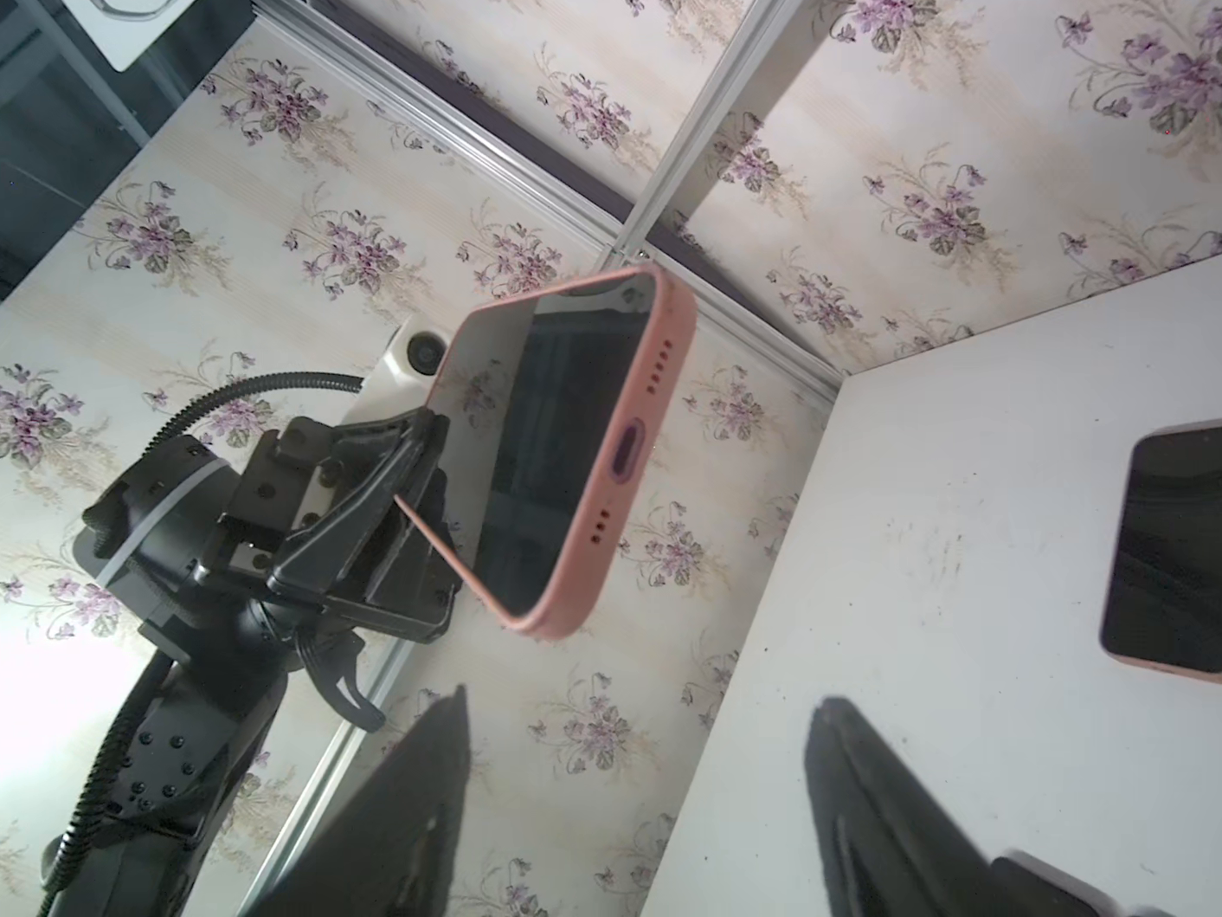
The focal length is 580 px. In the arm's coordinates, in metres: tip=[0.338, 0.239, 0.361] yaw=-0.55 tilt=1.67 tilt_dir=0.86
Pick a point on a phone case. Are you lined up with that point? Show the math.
Phone case: pixel (663, 359)
Spot straight below the gripper: below the picture
Gap right in the picture ≈ 0.042 m
Gap up in the picture ≈ 0.052 m
Picture right, in the arm's axes = (cos(yaw), sin(yaw)) = (cos(-0.55), sin(-0.55)) = (0.853, -0.523)
Picture up, in the arm's axes = (-sin(yaw), cos(yaw)) = (0.523, 0.853)
Move = gap right × picture right + gap up × picture up = 0.042 × (0.853, -0.523) + 0.052 × (0.523, 0.853) = (0.063, 0.022) m
Target = tip + move = (0.338, 0.239) + (0.063, 0.022) = (0.401, 0.261) m
Distance to move = √(0.063² + 0.022²) = 0.067 m
Lined up (within 0.02 m)? 0.067 ≥ 0.02, so no
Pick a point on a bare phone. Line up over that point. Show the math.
Bare phone: pixel (1183, 601)
Spot straight below the gripper: below the picture
Gap right in the picture ≈ 0.067 m
Gap up in the picture ≈ 0.216 m
Picture right, in the arm's axes = (cos(yaw), sin(yaw)) = (cos(-0.55), sin(-0.55)) = (0.853, -0.523)
Picture up, in the arm's axes = (-sin(yaw), cos(yaw)) = (0.523, 0.853)
Move = gap right × picture right + gap up × picture up = 0.067 × (0.853, -0.523) + 0.216 × (0.523, 0.853) = (0.170, 0.149) m
Target = tip + move = (0.338, 0.239) + (0.170, 0.149) = (0.508, 0.388) m
Distance to move = √(0.170² + 0.149²) = 0.226 m
Already lined up (within 0.02 m)? 0.226 ≥ 0.02, so no
